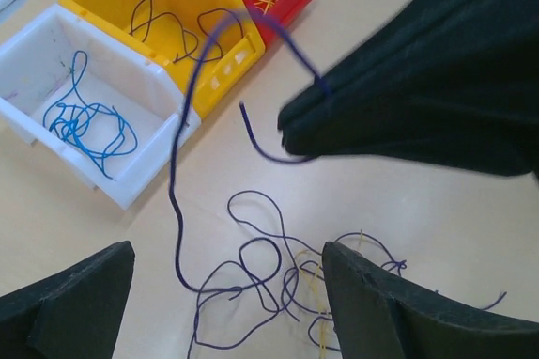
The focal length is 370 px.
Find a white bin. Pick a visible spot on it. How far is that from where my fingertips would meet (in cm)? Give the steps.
Where the fingertips would meet: pixel (226, 248), depth: about 14.9 cm
White bin: pixel (24, 76), depth: about 36.9 cm
Forward = object depth - fingertip depth = 36.9 - 14.9 = 22.0 cm
Right of the fingertips: about -21.4 cm
Down from the fingertips: about -15.0 cm
Straight-line distance = sqrt(forward^2 + right^2 + down^2) = sqrt(22.0^2 + (-21.4)^2 + (-15.0)^2) = 34.2 cm
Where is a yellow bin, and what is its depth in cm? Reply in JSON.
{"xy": [164, 17], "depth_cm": 44.6}
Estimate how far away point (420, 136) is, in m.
0.11
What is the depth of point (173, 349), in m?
0.33
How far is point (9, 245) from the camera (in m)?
0.35
